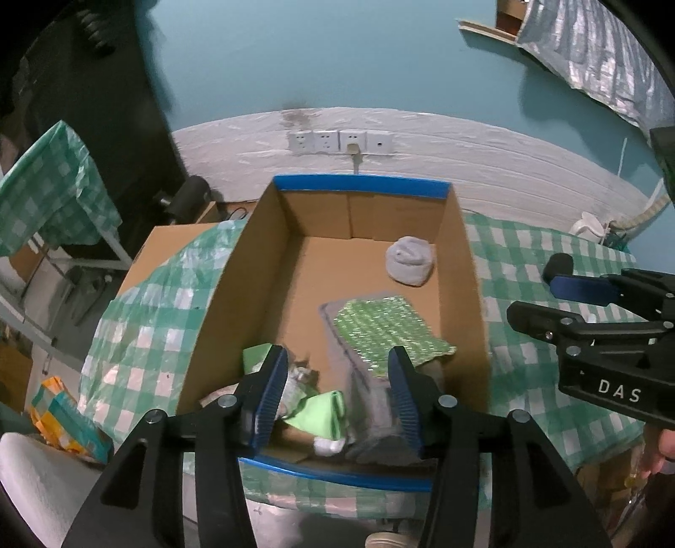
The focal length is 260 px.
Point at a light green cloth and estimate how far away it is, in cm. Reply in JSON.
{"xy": [320, 415], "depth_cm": 19.8}
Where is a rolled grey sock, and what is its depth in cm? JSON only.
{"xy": [409, 261], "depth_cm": 29.9}
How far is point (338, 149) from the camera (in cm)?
77.5
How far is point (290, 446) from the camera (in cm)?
23.2
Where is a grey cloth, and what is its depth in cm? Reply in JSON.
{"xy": [375, 409], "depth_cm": 15.2}
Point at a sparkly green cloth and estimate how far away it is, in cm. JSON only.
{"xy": [379, 332], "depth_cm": 22.4}
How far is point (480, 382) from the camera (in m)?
0.158
